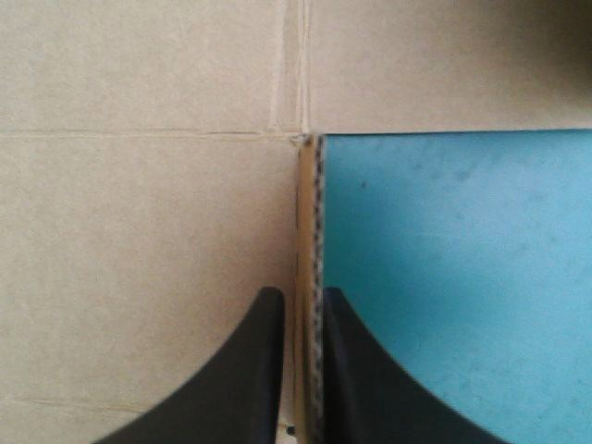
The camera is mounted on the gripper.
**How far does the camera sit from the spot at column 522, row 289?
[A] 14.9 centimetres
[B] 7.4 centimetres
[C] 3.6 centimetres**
A

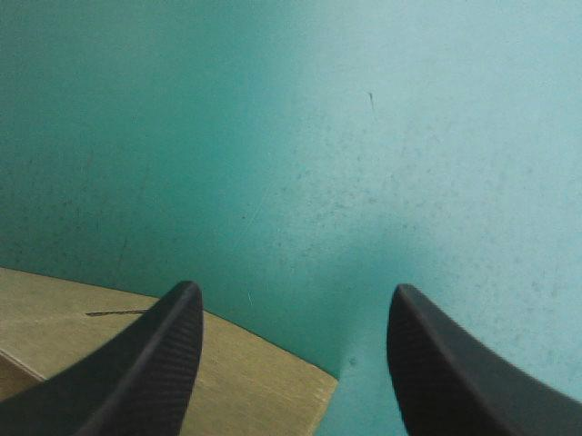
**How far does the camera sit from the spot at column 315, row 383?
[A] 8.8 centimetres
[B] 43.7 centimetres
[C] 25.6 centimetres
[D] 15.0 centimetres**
C

